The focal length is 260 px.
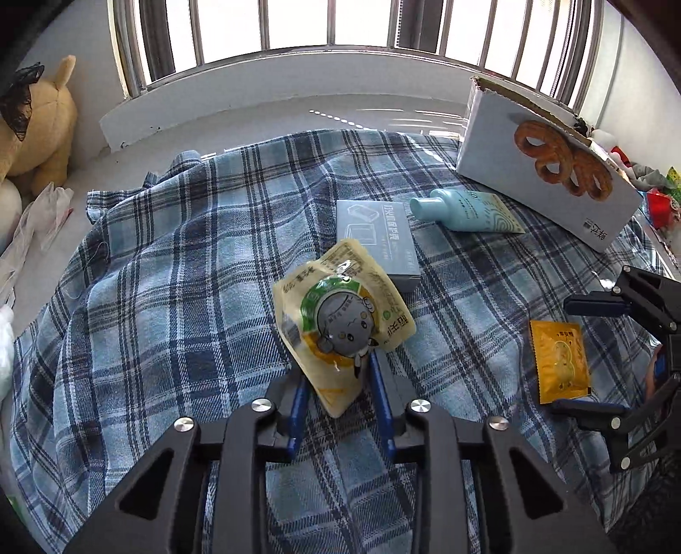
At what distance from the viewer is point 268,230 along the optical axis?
0.179 m

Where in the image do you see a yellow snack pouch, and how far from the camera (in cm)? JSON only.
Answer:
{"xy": [340, 317], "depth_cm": 10.6}

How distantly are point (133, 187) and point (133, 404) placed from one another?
0.271 meters

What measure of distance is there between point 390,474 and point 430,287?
111 millimetres

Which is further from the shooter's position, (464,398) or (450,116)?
(450,116)

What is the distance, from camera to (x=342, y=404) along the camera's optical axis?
106mm

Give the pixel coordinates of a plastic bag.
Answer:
(38, 217)

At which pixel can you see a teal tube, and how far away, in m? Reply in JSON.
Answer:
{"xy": [468, 211], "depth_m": 0.171}

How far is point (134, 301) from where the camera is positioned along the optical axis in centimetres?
12.8

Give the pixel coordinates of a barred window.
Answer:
(340,26)

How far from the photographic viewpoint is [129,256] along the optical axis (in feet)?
0.506

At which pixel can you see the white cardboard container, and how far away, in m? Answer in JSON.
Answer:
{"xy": [545, 170], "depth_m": 0.170}

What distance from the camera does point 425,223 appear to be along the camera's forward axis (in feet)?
0.613

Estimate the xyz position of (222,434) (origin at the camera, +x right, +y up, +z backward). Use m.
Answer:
(-0.037, -0.046, -0.067)

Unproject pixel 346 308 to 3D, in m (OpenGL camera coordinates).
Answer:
(0.003, -0.009, -0.108)

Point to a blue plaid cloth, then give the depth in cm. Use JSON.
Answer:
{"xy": [170, 277], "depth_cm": 14.4}

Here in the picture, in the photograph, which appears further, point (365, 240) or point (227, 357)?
point (365, 240)

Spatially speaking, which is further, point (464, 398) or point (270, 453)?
point (464, 398)

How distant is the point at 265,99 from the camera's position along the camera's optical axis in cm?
35.5

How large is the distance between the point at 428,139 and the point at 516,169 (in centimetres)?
11.4

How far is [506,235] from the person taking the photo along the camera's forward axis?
18.7cm

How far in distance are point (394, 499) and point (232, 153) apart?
0.275m

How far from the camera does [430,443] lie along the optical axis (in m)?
0.060
